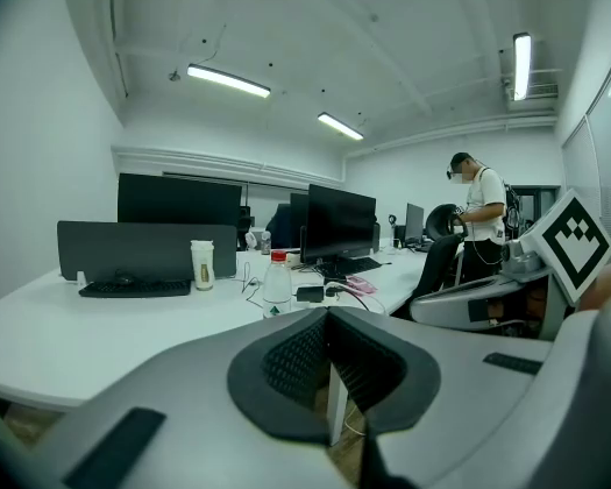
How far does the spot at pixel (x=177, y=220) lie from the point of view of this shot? approximately 2.5 ft
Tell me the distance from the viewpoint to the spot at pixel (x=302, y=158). approximately 12.7 ft
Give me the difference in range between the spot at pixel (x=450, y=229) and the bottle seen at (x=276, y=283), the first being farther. approximately 1.1 ft
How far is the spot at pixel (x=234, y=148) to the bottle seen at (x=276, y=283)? approximately 11.5 ft
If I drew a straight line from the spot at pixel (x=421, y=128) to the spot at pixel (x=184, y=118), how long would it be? approximately 15.6 ft
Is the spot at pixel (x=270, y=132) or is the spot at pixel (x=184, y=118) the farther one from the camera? the spot at pixel (x=270, y=132)
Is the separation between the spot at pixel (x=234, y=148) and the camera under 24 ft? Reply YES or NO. YES
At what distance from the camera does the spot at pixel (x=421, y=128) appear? approximately 9.3 ft
